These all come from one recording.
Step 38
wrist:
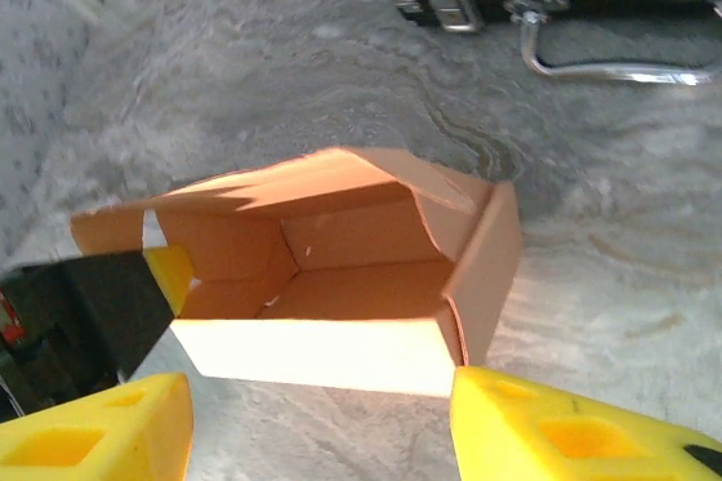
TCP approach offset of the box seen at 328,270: 0.207 m
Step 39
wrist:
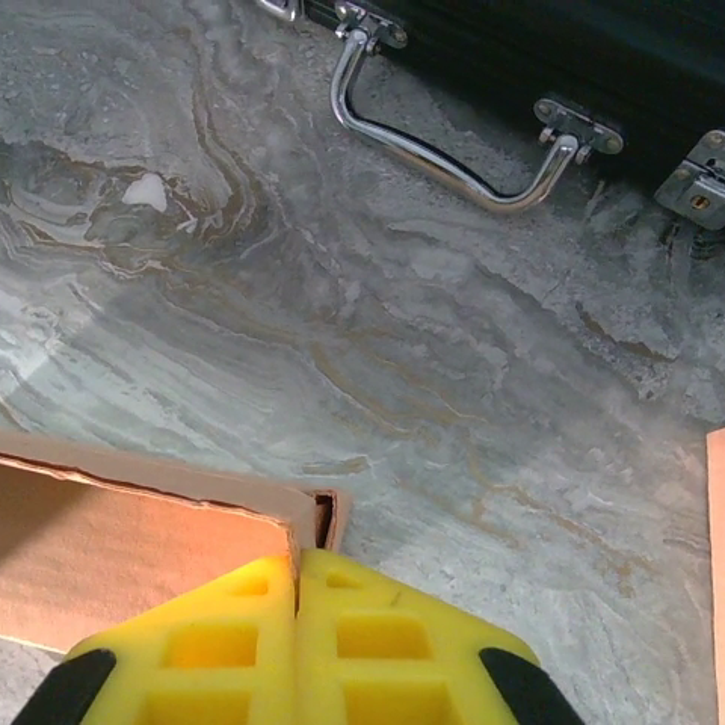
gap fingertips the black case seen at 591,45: 0.200 m
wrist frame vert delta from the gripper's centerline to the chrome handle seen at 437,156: 0.046 m up
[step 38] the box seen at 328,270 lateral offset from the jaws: 0.007 m to the right
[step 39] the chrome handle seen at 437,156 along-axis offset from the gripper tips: 0.186 m
